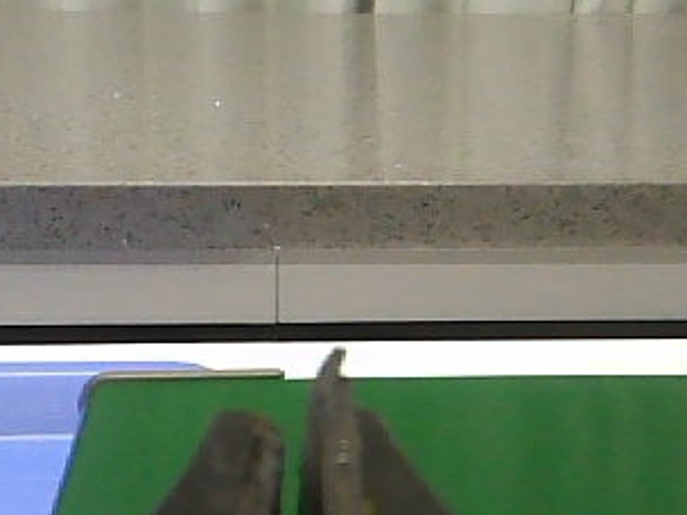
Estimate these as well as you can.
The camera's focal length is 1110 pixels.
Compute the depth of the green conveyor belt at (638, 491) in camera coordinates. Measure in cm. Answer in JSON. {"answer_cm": 37}
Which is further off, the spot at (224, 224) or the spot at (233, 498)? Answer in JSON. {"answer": "spot at (224, 224)"}
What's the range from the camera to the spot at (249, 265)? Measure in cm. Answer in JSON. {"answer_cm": 62}
